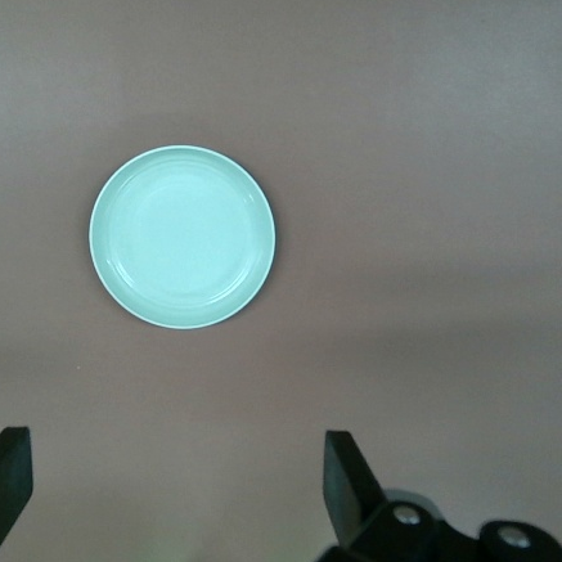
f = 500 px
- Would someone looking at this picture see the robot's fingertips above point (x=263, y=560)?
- Yes.
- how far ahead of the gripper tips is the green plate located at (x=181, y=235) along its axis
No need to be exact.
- Roughly 39 cm ahead of the tips.
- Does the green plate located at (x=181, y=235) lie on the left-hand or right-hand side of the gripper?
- Left for the green plate located at (x=181, y=235).
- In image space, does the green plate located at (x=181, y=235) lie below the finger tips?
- No.
